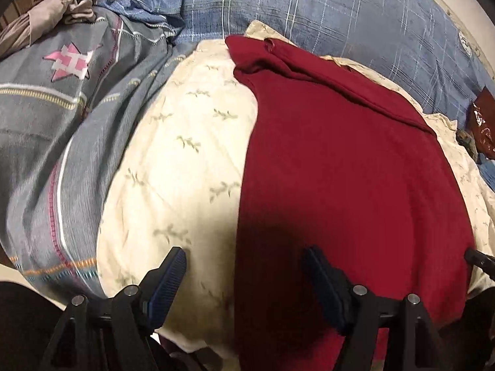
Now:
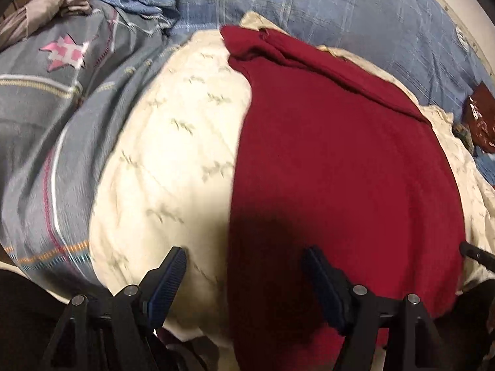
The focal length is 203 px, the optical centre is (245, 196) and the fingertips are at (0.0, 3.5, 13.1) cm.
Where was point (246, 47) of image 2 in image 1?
[251, 59]
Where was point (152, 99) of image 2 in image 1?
[157, 113]
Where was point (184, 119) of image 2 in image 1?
[190, 135]
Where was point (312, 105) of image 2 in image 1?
[318, 120]
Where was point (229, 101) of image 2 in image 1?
[236, 117]
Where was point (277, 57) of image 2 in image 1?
[282, 69]
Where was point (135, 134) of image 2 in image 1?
[141, 150]
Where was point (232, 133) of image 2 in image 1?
[239, 153]
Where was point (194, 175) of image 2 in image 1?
[200, 194]
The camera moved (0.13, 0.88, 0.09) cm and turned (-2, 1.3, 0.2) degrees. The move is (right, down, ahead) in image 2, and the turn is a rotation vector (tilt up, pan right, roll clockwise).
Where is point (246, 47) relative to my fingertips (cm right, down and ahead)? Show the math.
Match in image 1: (251, 59)
Lens distortion: too large to triangulate
Depth by eye ≈ 20.1 cm
Right of the camera ≈ 0.1 cm
Down from the camera ≈ -18.4 cm
Offset = (right, down, depth) − fingertips = (0.1, -18.4, 20.1) − (0.0, 3.5, 13.1) = (0.1, -21.9, 7.0) cm
Between the fingers? no
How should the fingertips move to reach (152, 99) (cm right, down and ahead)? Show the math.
Match in image 1: (157, 113)
Lens distortion: too large to triangulate
Depth by eye ≈ 17.4 cm
Right of the camera ≈ -9.5 cm
Down from the camera ≈ -9.9 cm
Offset = (right, down, depth) − fingertips = (-9.5, -9.9, 17.4) − (0.0, 3.5, 13.1) = (-9.5, -13.4, 4.3) cm
Between the fingers? no
